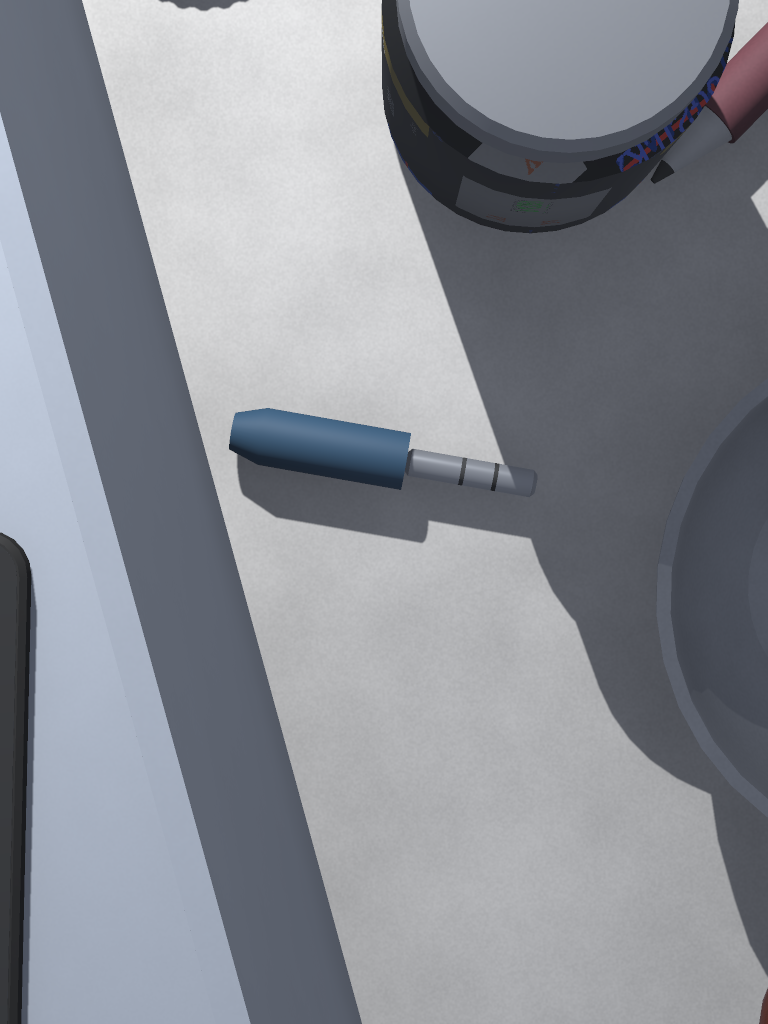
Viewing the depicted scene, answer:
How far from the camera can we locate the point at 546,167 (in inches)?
13.75

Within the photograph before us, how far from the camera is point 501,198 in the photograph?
0.38 metres

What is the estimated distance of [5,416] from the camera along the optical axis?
1.399 ft

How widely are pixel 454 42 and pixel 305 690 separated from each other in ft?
0.53

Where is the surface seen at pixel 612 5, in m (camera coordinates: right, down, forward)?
(0.041, -0.090, 0.331)

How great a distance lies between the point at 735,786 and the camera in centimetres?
39.0

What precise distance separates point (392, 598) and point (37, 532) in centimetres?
8.3

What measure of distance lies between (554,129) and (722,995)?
0.21 metres

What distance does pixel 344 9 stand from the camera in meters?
0.43

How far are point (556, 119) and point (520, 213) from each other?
0.06 meters

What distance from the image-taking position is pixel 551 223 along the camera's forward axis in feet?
1.34

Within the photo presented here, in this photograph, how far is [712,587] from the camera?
1.373ft

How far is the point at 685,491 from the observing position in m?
0.39

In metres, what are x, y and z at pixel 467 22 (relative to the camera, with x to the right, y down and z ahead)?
(0.015, -0.087, 0.331)

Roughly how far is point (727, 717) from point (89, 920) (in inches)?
6.03

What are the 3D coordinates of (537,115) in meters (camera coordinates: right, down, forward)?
(0.027, -0.071, 0.332)

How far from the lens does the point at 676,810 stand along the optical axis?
1.414ft
